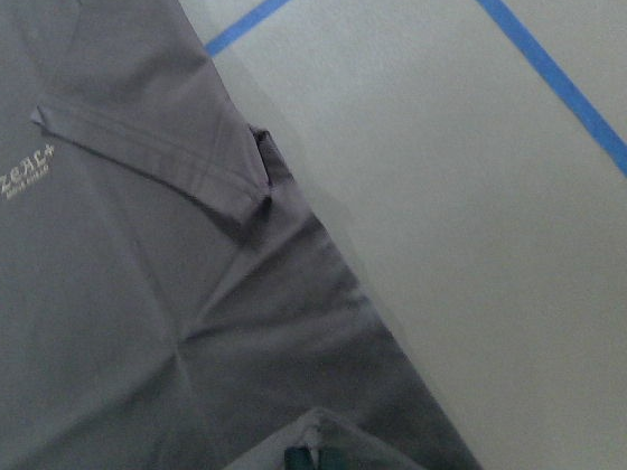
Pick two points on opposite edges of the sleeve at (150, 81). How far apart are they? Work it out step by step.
True size ≈ 11.0 cm
Edge pixels: (54, 133), (205, 52)
Size in pixels = √((205 - 54)² + (133 - 52)²) = 171 px
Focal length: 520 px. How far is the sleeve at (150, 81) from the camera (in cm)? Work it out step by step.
Distance = focal length × true size / size in pixels = 520 × 11.0 / 171 = 33.5 cm
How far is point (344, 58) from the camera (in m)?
0.30
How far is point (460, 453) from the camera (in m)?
0.24
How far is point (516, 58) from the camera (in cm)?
27.6
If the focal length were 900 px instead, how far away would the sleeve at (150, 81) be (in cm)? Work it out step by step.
Distance = focal length × true size / size in pixels = 900 × 11.0 / 171 = 57.9 cm
